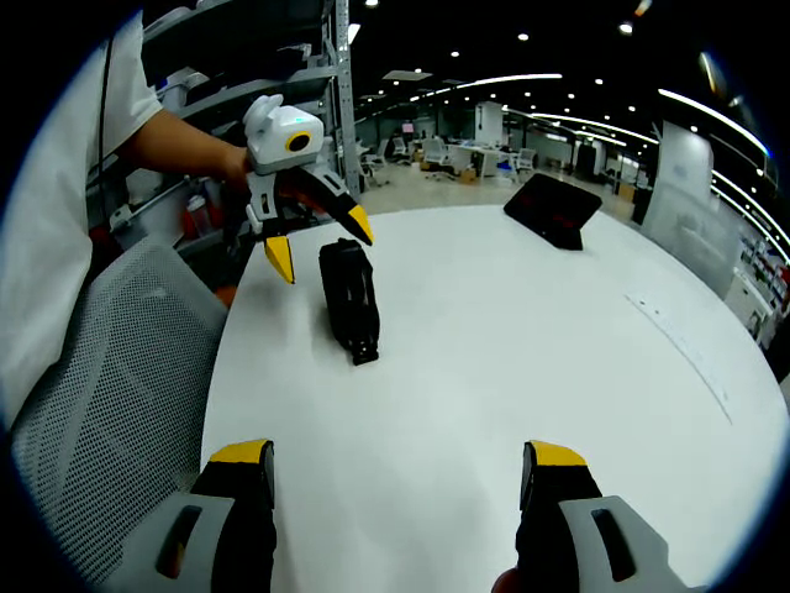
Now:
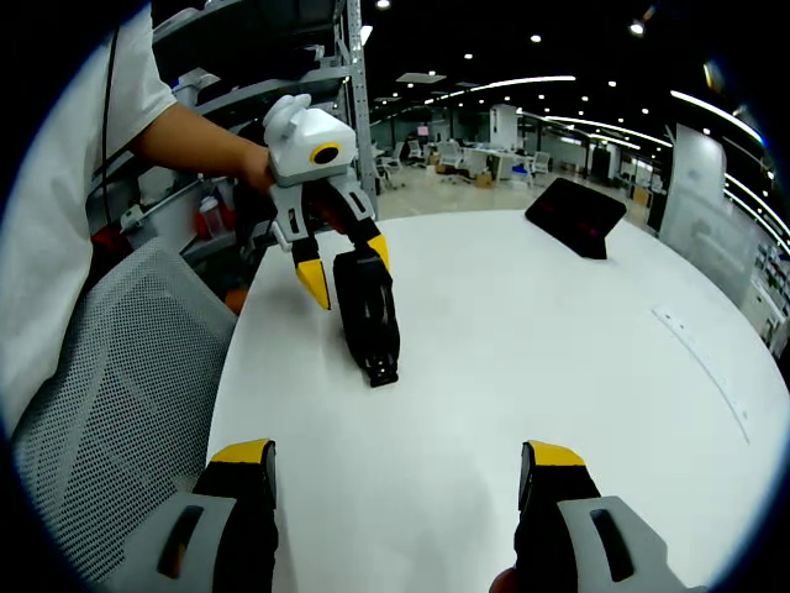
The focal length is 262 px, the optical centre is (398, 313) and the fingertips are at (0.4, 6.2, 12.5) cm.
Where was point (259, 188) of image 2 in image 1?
[238, 180]
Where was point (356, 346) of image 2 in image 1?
[338, 327]
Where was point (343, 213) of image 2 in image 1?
[320, 193]
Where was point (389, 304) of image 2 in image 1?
[369, 289]
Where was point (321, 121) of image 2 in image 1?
[295, 113]
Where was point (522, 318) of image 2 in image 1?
[498, 303]
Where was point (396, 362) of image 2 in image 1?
[376, 341]
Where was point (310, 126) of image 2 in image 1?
[285, 118]
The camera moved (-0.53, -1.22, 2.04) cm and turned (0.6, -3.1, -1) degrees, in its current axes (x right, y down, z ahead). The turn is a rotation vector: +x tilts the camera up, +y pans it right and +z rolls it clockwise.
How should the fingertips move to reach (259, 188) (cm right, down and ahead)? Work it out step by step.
Same point in image 1: (238, 180)
Lens distortion: too large to triangulate
Estimated depth ≈ 22.6 cm
Right of the camera ≈ -14.7 cm
Down from the camera ≈ -13.2 cm
From the fingertips = (right, down, depth) - fingertips = (-14.7, -13.2, 22.6) - (0.4, 6.2, 12.5) = (-15.1, -19.4, 10.1) cm
Between the fingers? no
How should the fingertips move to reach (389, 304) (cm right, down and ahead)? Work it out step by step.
Same point in image 1: (369, 289)
Lens distortion: small
With the camera's turn undone = (369, 289) rotated by (-0.6, 3.1, 1) degrees = (384, 291)
Parallax in y = 291 - 304 = -13 px
Pixels from centre = 291 - 313 = -22 px
Depth = (focal length * move down - pixels from centre * move ahead) / parallax = (262 * (-1.22) - (-22) * 2.04) / (-13) = (-319.64 - (-44.88)) / (-13) = -274.76 / (-13) = 21.1 cm
Right of the camera = (x - centre x) * depth / focal length = (389 - 398) * 21.1 / 262 = -0.7 cm
Down from the camera = (y - centre y) * depth / focal length = (304 - 313) * 21.1 / 262 = -0.7 cm
From the fingertips = (right, down, depth) - fingertips = (-0.7, -0.7, 21.1) - (0.4, 6.2, 12.5) = (-1.1, -6.9, 8.6) cm
Between the fingers? no
